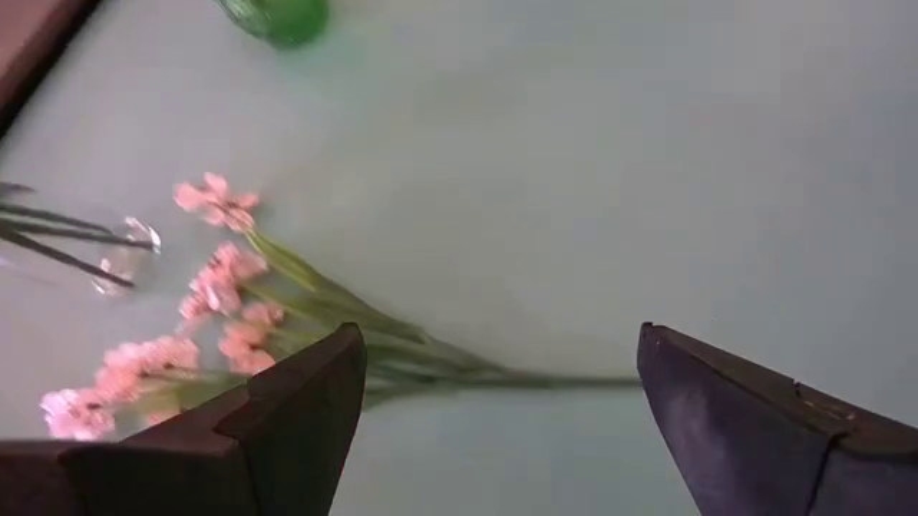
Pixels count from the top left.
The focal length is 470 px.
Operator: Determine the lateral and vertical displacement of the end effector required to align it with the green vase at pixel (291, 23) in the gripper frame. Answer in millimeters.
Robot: 126 to the left / 100 up
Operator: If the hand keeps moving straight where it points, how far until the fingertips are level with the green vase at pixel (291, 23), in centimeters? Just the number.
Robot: 25
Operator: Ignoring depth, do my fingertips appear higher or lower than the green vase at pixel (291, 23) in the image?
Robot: lower
